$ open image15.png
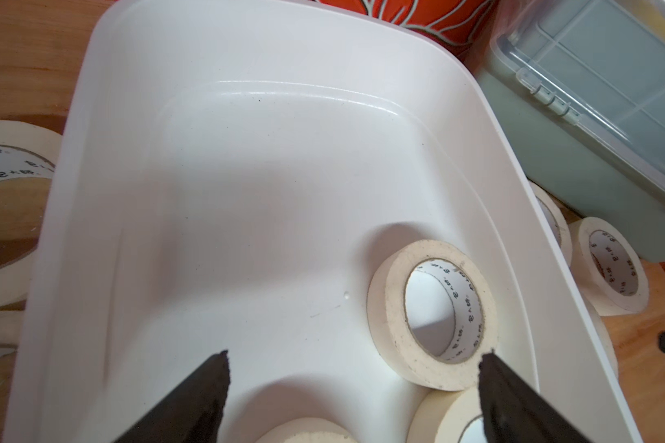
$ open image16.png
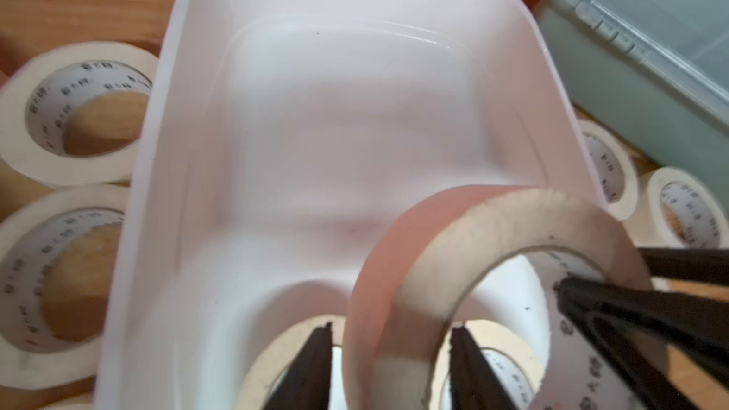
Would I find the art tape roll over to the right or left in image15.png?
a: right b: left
a
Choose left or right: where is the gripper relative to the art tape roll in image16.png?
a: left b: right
b
